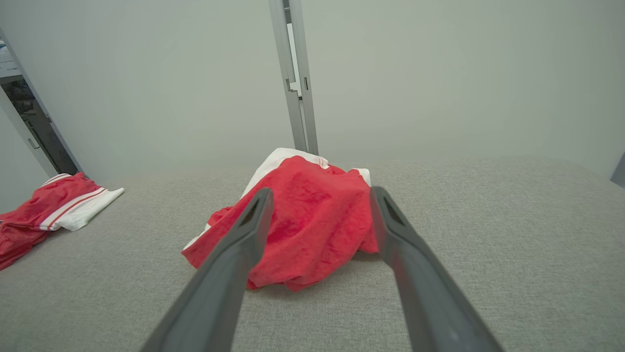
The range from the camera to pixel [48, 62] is 78.2 cm.
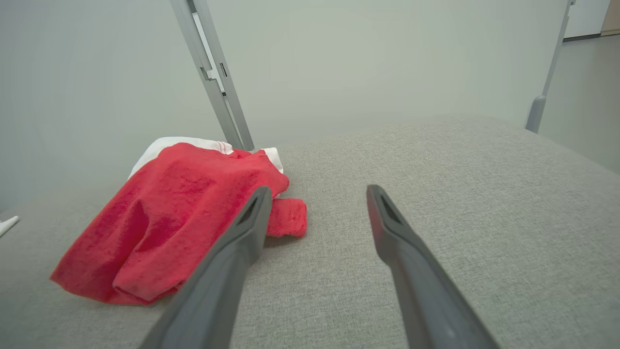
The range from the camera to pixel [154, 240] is 18.3 cm.
